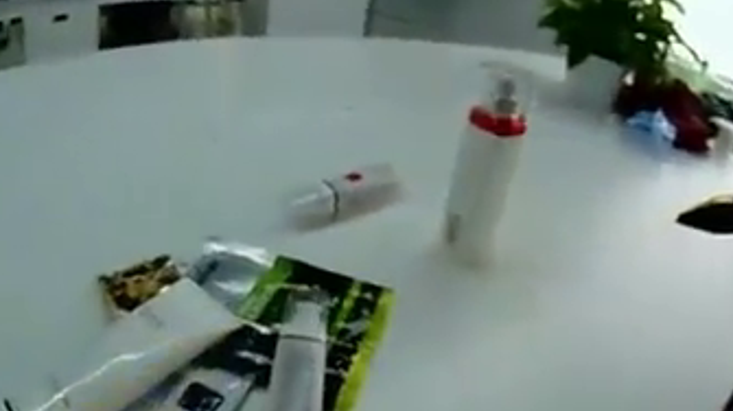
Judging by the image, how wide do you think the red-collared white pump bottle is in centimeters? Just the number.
4.5
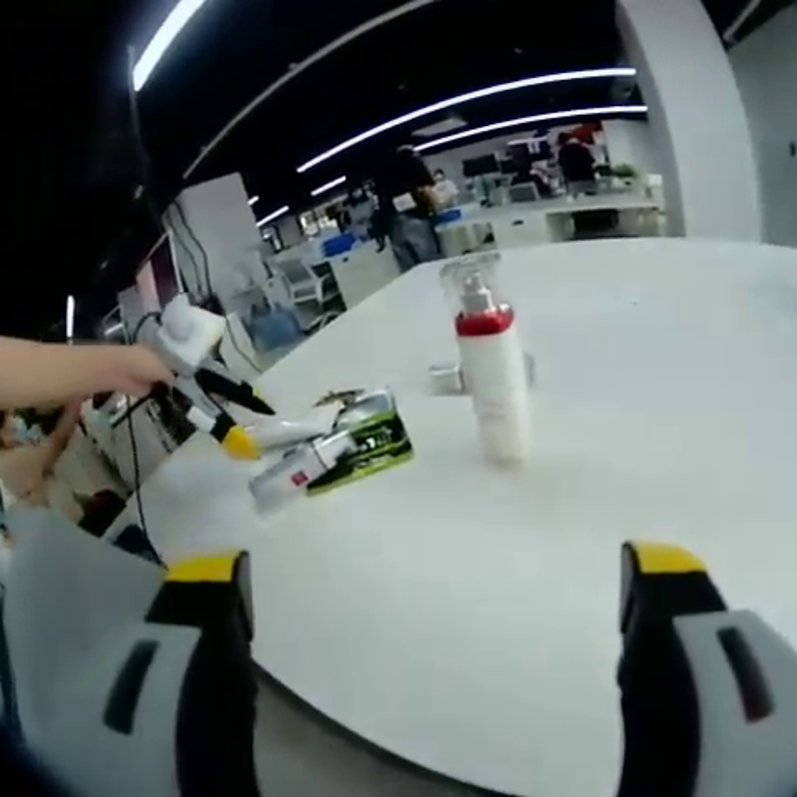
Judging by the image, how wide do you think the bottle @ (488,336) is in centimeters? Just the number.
4.4
